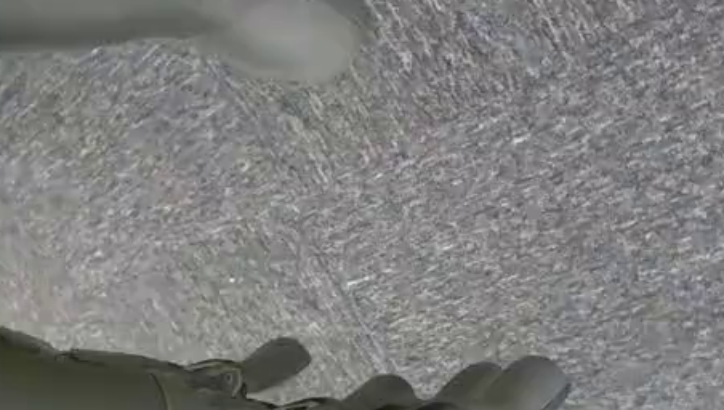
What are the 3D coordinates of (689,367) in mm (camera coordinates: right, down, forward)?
(346, 172, 709)

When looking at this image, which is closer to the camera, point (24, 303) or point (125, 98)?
point (125, 98)

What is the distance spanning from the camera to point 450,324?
32.37 inches

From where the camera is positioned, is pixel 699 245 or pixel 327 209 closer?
pixel 699 245

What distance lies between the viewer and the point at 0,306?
1.261 meters

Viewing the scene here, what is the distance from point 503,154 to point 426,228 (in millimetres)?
129

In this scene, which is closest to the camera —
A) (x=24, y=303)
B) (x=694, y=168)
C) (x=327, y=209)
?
(x=694, y=168)

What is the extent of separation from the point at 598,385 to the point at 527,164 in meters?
0.275

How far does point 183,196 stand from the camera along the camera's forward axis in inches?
36.57

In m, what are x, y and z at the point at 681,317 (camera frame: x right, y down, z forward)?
(0.327, 0.116, 0.693)

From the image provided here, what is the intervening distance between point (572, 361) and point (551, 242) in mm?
152

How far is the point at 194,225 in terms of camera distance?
3.090ft

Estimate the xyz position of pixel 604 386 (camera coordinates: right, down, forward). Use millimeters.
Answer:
(276, 207, 765)

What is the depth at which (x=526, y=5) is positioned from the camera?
0.639 m

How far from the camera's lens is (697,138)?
2.029ft

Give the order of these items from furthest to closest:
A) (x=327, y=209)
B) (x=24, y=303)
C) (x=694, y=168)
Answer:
1. (x=24, y=303)
2. (x=327, y=209)
3. (x=694, y=168)

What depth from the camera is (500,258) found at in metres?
0.757

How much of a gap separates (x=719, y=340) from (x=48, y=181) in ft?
3.012

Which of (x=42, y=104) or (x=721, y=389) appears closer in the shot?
(x=721, y=389)

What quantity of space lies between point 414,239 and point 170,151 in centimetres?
34.2

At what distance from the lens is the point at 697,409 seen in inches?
28.53

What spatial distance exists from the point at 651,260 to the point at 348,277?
1.166 feet

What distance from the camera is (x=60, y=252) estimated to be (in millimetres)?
1104
